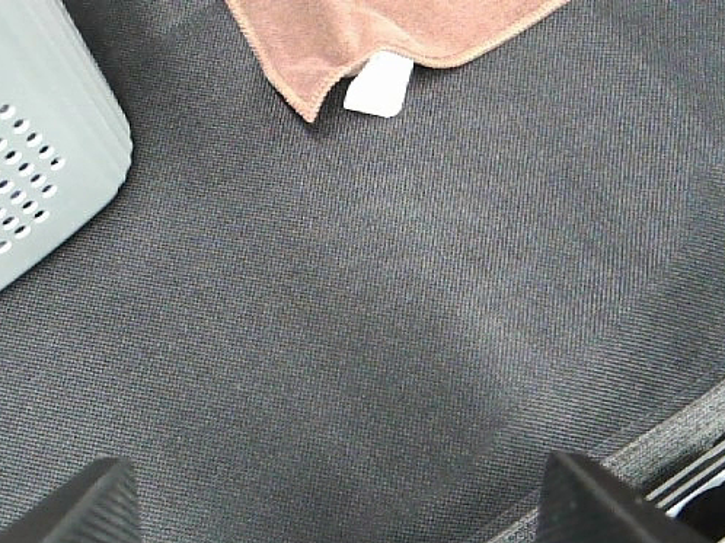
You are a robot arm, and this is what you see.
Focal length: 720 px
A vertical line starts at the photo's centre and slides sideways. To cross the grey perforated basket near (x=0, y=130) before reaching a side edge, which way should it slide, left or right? left
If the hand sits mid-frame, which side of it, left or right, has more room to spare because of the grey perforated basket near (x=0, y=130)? right
